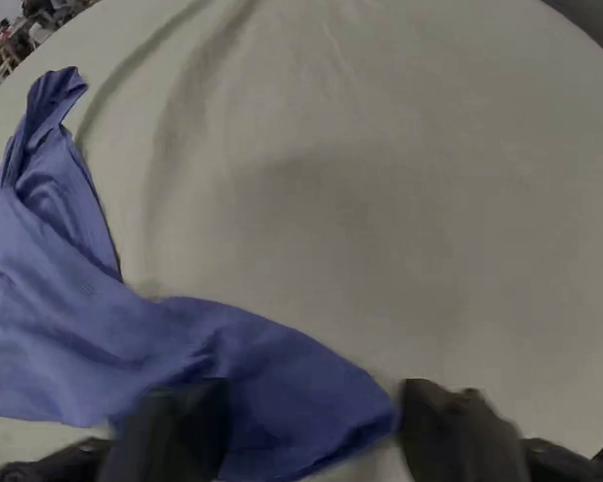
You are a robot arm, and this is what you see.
Looking through the camera, the spot at (168, 80) is about 20.8 centimetres away.
Of the spot at (75, 163) and the spot at (274, 31), the more distant from the viewpoint is the spot at (274, 31).
Measured point to point, the spot at (428, 97) and the spot at (168, 80) are 21.6 centimetres apart.
Between the spot at (274, 31) and the spot at (191, 132), the distance is 14.1 centimetres.
Taking depth into account, the spot at (75, 163) and the spot at (221, 160) are 14.9 centimetres apart.
In camera coordinates, the spot at (295, 62) has a depth of 19.2 centimetres.
The z-distance from the camera to the spot at (191, 132) is 17.7 centimetres.
